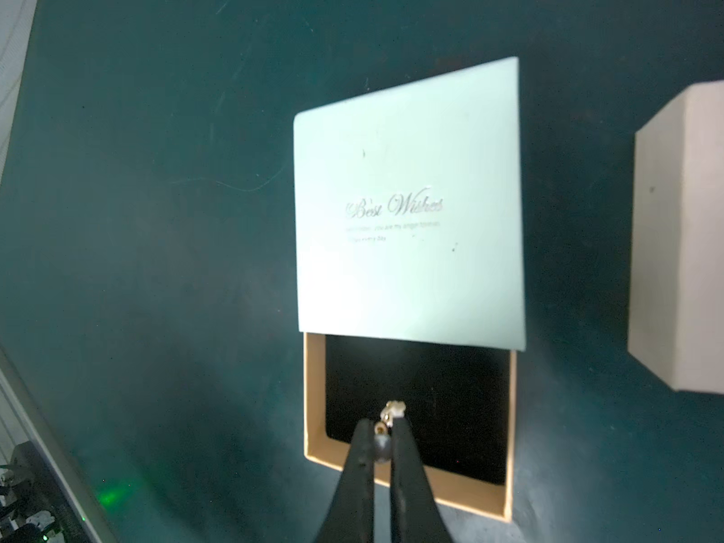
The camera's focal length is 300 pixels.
Depth reading at the point at (558,406)? Roughly is fine.
Answer:
5 in.
Guess how far the point at (36,59) is from the lens. Roughly is fine.
Answer:
12 in.
Give the depth of the point at (630,380) relative to the camera. Roughly is fine.
Answer:
5 in.
What's the distance between the point at (62,262) and the point at (36,59)? Roughly is fine.
Answer:
8 in.
How far away from the viewer does the point at (425,132) sit? Roughly is fine.
Answer:
4 in.
